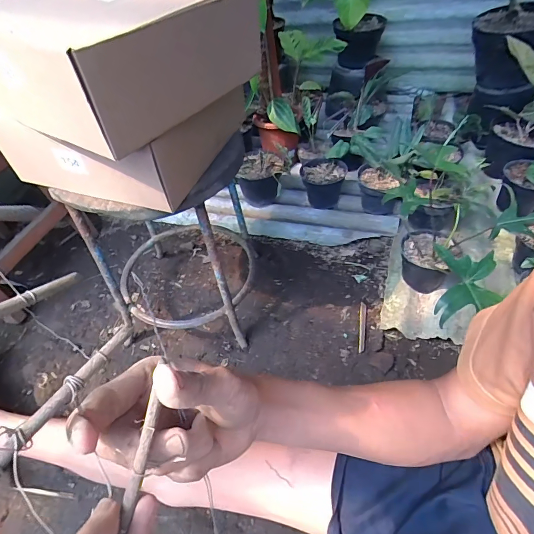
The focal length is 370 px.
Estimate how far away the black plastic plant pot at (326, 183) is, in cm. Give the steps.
Edges: (323, 158), (323, 209)
Real span ~ 14.1 cm
Span in pixels = 209 - 158 = 51 px
Depth = focal length * real span / span in pixels = 370 * 14.1 / 51 = 102.3 cm
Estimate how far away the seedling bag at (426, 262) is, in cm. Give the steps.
Edges: (426, 230), (426, 294)
Real span ~ 14.0 cm
Span in pixels = 294 - 230 = 64 px
Depth = focal length * real span / span in pixels = 370 * 14.0 / 64 = 80.9 cm
